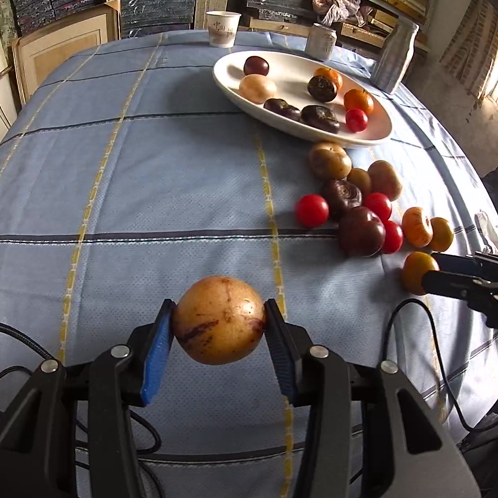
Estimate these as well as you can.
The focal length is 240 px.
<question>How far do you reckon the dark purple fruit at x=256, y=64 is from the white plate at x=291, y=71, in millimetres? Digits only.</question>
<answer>92</answer>
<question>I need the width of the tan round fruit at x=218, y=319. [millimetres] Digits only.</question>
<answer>42</answer>
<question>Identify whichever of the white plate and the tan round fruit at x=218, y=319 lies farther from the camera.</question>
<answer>white plate</answer>
